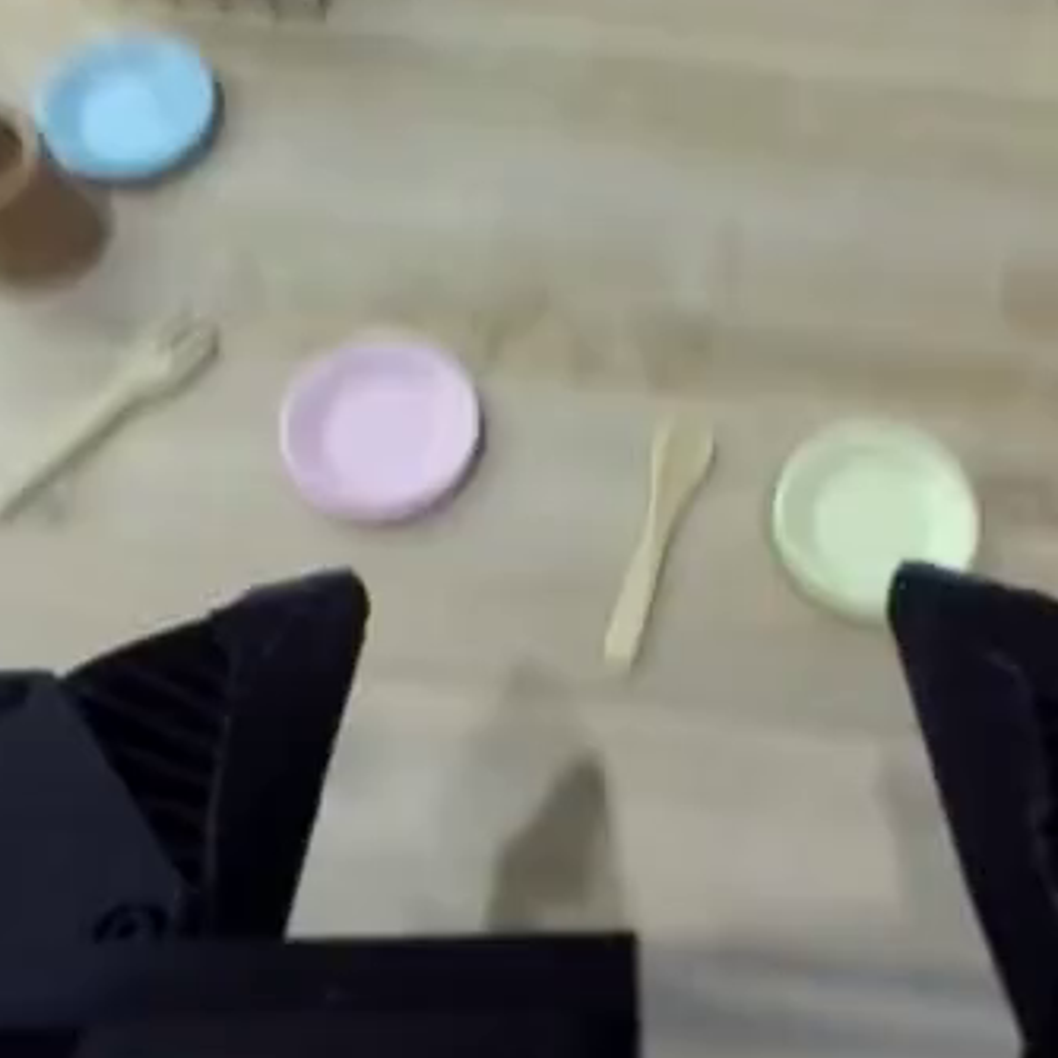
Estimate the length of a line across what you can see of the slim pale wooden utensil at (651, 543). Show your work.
Physical span ≈ 10.8 cm
Endpoints: (611, 666), (693, 419)
Apparent span = √((693 - 611)² + (666 - 419)²) = 260 px
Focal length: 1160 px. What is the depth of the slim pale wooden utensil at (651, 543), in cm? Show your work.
Depth = focal length · physical span / apparent span = 1160 · 10.8 / 260 = 48.2 cm
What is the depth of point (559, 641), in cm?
43.9
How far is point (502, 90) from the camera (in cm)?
54.1
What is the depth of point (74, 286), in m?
0.495
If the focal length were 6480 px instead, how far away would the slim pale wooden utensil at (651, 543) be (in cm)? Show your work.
Depth = focal length · physical span / apparent span = 6480 · 10.8 / 260 = 269.2 cm
